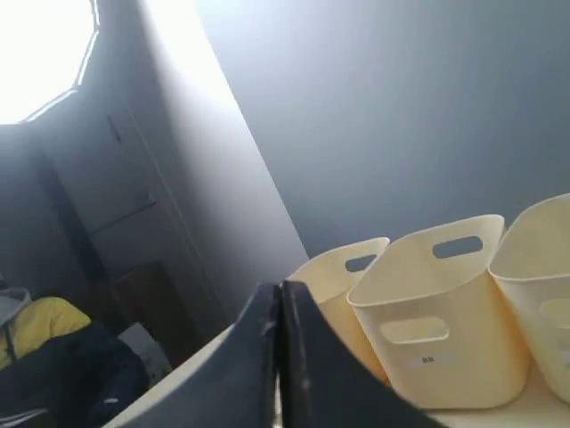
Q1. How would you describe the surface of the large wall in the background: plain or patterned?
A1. Plain and smooth

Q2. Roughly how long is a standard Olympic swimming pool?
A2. 50 metres

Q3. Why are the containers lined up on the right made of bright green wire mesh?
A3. They aren't; they are cream-coloured with solid, smooth sides.

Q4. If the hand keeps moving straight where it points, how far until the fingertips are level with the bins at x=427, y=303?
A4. 29.8 cm.

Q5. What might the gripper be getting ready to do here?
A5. Possibly sorting items into containers

